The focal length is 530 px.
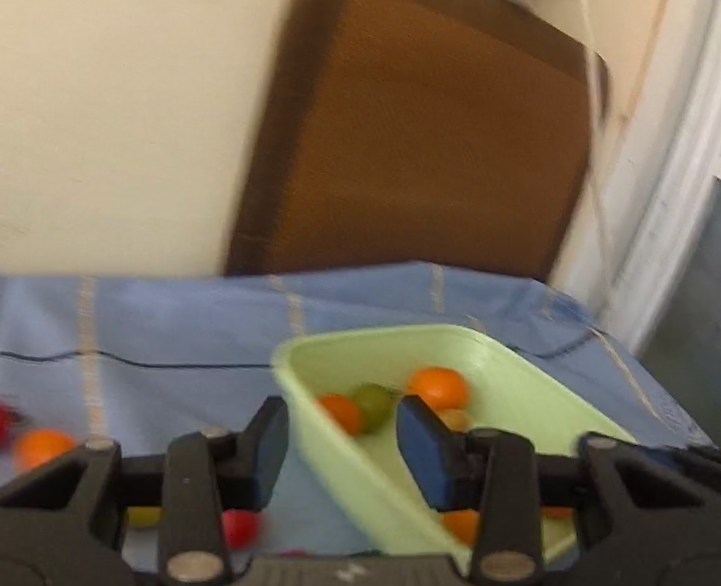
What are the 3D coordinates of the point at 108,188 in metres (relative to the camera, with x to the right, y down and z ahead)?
(-0.191, -0.079, 0.363)

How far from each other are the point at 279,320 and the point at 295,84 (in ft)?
0.585

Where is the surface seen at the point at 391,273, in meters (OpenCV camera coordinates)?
(0.028, -0.018, 0.484)

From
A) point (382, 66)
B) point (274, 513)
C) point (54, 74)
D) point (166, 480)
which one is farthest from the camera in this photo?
point (382, 66)

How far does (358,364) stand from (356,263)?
0.535 ft

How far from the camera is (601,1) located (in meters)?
0.468

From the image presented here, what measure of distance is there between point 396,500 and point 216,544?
141 millimetres

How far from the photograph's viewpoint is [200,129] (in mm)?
374

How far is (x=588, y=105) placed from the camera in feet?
1.641

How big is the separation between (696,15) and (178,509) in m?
0.696

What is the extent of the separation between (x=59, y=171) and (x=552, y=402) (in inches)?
15.18

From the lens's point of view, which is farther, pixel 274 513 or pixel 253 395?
pixel 253 395

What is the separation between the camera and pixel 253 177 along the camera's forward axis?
1.293ft

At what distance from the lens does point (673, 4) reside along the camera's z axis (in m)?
0.494

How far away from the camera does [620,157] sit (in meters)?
0.583

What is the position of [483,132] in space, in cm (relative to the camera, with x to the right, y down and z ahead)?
(11.3, -14.6, 46.0)

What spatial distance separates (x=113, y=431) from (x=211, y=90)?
0.823 feet

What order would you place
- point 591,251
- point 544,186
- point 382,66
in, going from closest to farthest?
point 382,66 → point 544,186 → point 591,251

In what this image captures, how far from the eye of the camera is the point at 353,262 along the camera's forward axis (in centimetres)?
47.1

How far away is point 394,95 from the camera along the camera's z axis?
401mm

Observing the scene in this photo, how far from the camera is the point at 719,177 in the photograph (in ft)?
1.570

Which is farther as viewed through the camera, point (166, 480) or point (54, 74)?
point (54, 74)

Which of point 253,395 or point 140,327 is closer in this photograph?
point 253,395
